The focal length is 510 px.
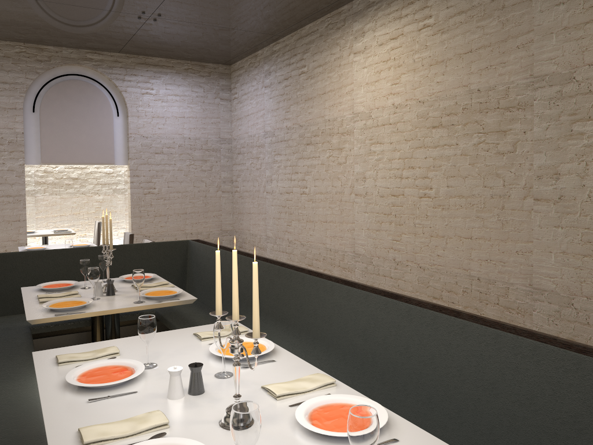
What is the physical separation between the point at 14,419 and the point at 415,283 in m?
4.10

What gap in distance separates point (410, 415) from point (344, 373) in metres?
0.54

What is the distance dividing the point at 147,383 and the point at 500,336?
145 centimetres

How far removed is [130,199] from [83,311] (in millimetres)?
5957

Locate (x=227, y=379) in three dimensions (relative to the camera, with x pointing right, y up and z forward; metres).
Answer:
(-0.29, -0.76, 2.18)

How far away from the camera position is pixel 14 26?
730cm

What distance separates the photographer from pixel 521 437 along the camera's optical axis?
6.27 feet

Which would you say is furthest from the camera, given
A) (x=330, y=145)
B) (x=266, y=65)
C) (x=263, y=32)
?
(x=266, y=65)

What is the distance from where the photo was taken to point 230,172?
9.97 m

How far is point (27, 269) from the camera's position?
4641mm

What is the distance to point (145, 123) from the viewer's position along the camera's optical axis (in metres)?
9.15

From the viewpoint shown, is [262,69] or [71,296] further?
[262,69]

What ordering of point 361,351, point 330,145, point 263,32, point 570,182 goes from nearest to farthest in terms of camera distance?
point 361,351
point 570,182
point 330,145
point 263,32

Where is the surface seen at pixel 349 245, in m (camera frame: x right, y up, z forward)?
(0.69, -0.58, 6.68)

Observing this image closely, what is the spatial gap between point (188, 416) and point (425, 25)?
4729 millimetres

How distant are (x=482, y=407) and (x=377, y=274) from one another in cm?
412

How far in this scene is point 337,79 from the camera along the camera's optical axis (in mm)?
6794

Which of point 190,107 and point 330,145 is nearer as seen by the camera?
point 330,145

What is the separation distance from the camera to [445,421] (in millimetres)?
2238

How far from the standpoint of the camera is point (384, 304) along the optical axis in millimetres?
2622

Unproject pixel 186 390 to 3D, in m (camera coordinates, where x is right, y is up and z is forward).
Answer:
(-0.45, -0.76, 2.07)

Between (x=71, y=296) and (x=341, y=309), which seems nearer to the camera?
(x=341, y=309)

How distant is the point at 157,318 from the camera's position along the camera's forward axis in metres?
4.64
